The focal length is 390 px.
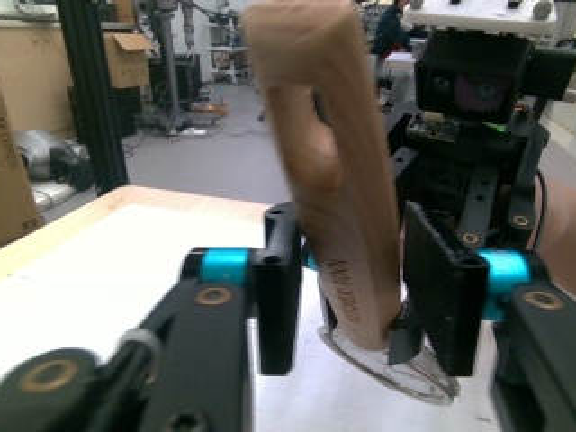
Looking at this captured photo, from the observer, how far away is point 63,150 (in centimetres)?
222.8

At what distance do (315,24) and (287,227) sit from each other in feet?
0.157

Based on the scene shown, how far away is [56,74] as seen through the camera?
289.9 cm

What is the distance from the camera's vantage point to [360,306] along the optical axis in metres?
0.114

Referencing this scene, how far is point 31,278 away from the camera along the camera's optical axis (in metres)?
0.439

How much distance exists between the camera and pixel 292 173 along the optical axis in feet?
0.326

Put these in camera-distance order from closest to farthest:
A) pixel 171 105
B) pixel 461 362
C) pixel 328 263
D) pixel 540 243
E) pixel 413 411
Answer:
pixel 461 362 → pixel 328 263 → pixel 540 243 → pixel 413 411 → pixel 171 105

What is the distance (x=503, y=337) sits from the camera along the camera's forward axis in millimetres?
68

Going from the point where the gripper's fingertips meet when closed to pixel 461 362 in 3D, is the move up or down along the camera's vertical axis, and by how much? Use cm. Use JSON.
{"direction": "down", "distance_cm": 2.2}

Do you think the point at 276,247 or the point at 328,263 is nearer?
the point at 276,247

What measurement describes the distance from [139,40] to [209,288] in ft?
11.694

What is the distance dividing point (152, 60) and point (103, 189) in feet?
8.219

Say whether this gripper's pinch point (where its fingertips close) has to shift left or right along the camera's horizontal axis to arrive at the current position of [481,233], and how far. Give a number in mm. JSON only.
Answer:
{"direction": "right", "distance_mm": 52}

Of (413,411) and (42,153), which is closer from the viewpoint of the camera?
(413,411)

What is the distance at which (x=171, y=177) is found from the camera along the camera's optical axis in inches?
96.80

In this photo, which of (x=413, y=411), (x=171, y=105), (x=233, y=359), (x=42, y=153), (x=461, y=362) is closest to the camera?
(x=233, y=359)

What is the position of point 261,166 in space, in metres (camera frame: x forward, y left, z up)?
(2.670, 0.171, 0.335)

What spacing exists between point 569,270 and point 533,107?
0.413 ft

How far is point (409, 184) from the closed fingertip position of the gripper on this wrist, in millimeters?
81

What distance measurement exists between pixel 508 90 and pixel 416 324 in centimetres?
10.0

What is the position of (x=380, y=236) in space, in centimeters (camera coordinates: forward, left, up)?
(10.2, -2.5, -0.5)

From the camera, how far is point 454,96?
16.2cm

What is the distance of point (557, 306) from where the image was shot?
2.46 inches

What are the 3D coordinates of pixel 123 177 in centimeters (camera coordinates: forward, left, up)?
(137.8, 56.0, 13.2)

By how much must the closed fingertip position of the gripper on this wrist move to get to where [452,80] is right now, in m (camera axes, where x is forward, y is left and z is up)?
(0.042, -0.049, 0.063)

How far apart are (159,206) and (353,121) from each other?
580 mm

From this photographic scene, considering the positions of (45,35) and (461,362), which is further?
(45,35)
